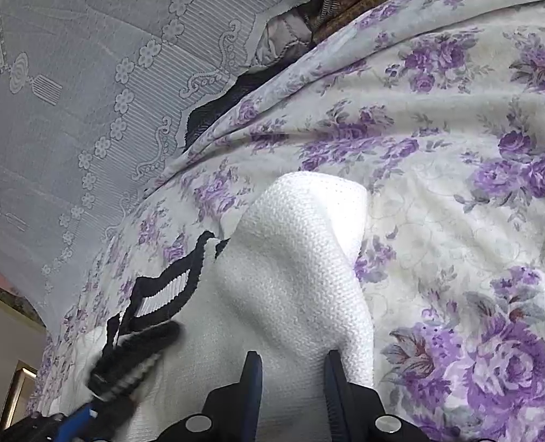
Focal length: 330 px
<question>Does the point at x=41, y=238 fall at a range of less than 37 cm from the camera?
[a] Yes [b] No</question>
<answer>b</answer>
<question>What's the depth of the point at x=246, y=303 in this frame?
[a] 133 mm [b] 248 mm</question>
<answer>a</answer>
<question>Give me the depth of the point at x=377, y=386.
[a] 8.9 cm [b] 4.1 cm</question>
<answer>a</answer>
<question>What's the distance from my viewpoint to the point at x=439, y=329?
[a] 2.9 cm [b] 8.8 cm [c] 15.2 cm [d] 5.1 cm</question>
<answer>b</answer>
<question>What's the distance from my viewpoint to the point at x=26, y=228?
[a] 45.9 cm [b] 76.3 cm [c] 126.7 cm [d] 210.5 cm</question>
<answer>b</answer>
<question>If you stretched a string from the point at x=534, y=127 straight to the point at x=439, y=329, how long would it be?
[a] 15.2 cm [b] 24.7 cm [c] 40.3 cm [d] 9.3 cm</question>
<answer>d</answer>
